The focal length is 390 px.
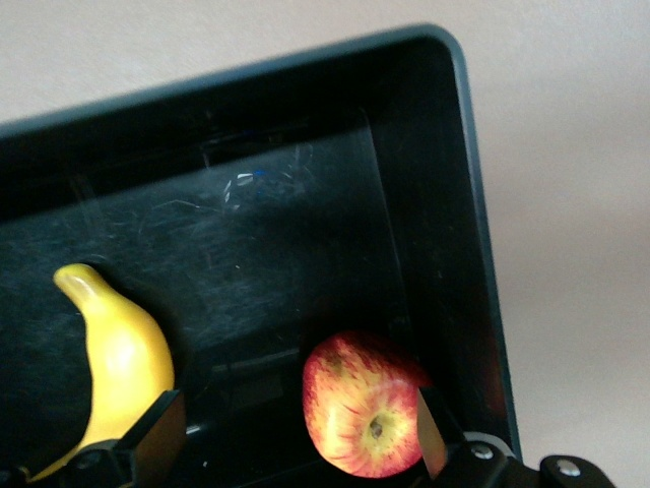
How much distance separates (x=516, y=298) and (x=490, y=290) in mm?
137

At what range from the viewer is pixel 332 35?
210 mm

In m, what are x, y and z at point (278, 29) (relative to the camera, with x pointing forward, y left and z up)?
(0.205, 0.026, 0.114)

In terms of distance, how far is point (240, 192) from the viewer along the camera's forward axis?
21.9 cm

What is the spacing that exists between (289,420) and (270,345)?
0.06 meters

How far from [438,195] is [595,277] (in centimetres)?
17.9

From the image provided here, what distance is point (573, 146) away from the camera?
0.798ft

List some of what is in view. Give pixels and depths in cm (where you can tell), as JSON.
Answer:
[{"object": "red-and-yellow apple", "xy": [365, 415], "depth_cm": 18.8}, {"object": "box", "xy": [306, 112]}, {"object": "banana", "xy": [114, 367], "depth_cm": 19.9}]

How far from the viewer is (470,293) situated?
0.16 metres

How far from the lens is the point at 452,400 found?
224 mm

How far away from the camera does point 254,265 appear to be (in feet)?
0.75

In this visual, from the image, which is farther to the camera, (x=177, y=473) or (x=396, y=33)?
(x=177, y=473)

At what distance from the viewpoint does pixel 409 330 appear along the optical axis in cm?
25.5

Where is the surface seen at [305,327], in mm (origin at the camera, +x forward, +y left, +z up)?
(244, 14, -49)

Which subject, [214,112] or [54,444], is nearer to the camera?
[214,112]

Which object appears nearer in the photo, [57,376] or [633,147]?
[57,376]

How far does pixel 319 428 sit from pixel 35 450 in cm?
18.0

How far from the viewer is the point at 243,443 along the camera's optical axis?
0.26 meters
